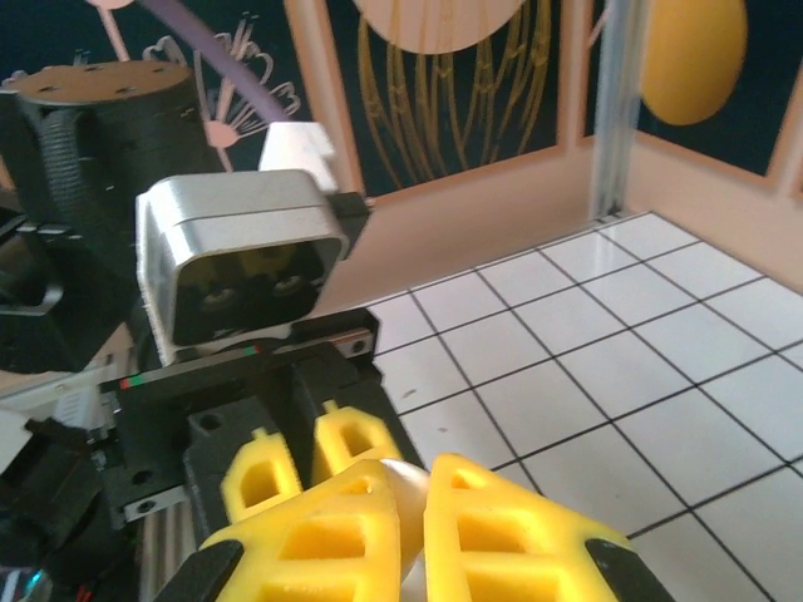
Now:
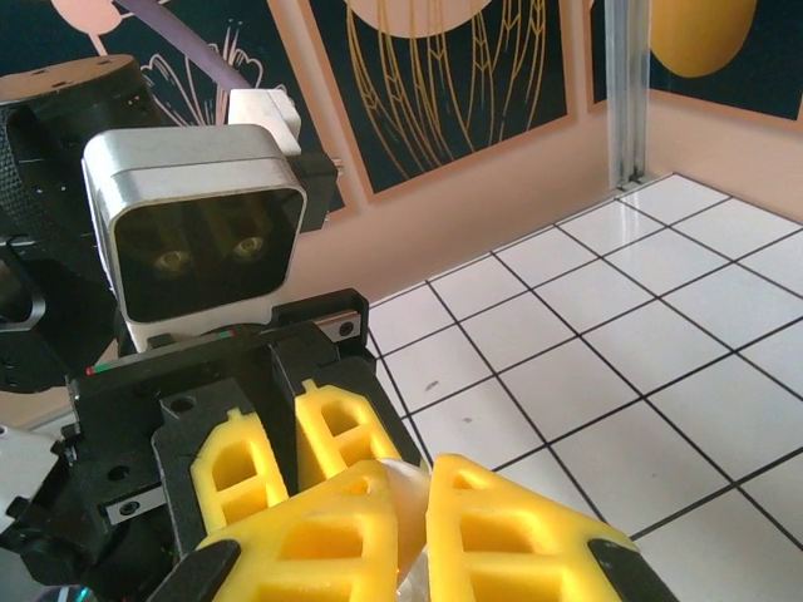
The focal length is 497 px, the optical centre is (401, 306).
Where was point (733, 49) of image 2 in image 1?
[715, 105]
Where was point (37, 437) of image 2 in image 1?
[9, 413]
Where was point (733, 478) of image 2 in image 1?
[688, 503]
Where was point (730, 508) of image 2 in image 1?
[685, 531]
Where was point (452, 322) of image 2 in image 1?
[432, 333]
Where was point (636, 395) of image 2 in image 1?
[604, 419]
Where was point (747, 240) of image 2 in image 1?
[713, 282]
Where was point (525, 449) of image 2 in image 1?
[497, 462]
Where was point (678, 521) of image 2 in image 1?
[636, 540]
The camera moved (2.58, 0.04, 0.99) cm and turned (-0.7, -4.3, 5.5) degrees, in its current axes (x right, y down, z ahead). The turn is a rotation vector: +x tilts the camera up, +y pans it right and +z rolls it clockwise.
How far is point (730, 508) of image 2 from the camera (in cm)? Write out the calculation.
Same point in image 1: (685, 531)
Lens distortion: small
Corrected for the turn = (685, 531) rotated by (0.7, 4.3, -5.5) degrees = (756, 503)
Parallax in x = 756 - 730 = 26 px
Pixels from centre = 756 - 401 = 355 px
Depth = (focal length * move right - pixels from centre * move ahead) / parallax = (497 * 2.58 - 355 * 0.99) / 26 = (1282.26 - 351.45) / 26 = 930.81 / 26 = 35.8 cm
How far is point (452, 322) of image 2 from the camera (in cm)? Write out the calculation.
Same point in image 1: (432, 333)
Lens distortion: small
Corrected for the turn = (432, 333) rotated by (0.7, 4.3, -5.5) degrees = (472, 322)
Parallax in x = 472 - 452 = 20 px
Pixels from centre = 472 - 401 = 71 px
Depth = (focal length * move right - pixels from centre * move ahead) / parallax = (497 * 2.58 - 71 * 0.99) / 20 = (1282.26 - 70.29) / 20 = 1211.97 / 20 = 60.6 cm
